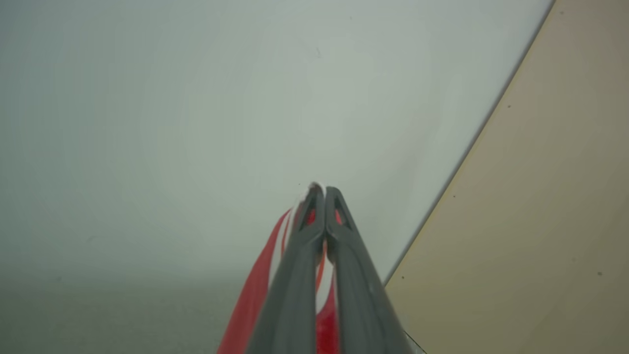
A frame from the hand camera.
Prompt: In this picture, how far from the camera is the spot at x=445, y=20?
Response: 498 mm

